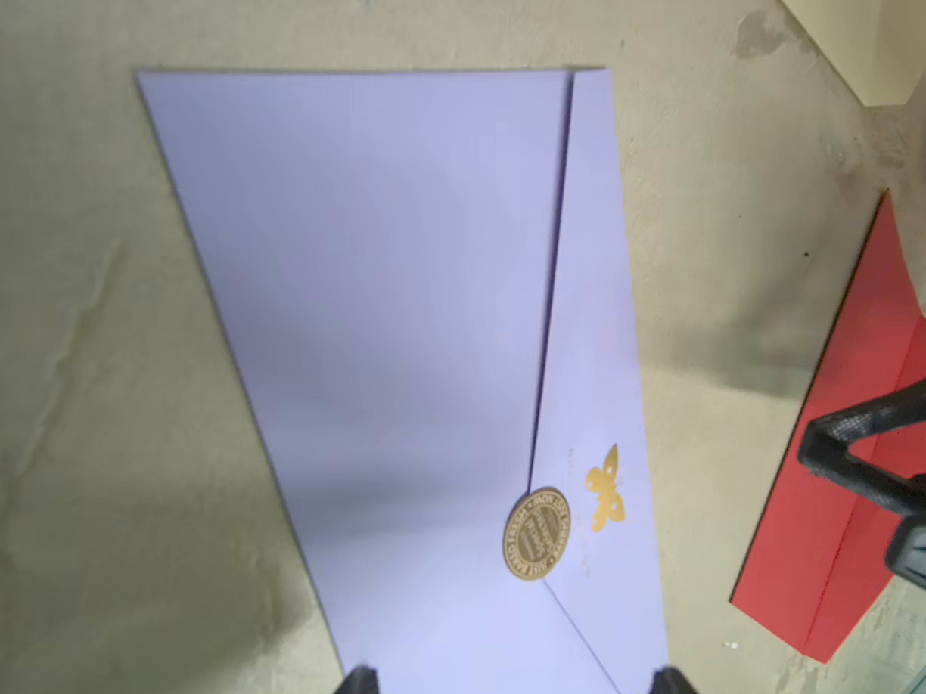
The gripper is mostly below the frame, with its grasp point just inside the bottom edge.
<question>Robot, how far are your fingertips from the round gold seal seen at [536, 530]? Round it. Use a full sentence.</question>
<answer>From the fingertips, the distance to the round gold seal seen at [536, 530] comes to 0.05 m.</answer>
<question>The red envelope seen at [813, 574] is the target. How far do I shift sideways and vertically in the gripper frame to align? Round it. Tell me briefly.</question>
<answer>You'd move 0.17 m right and 0.12 m down.</answer>
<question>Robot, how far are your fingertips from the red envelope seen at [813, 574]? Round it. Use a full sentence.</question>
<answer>From the fingertips, the distance to the red envelope seen at [813, 574] comes to 0.26 m.</answer>
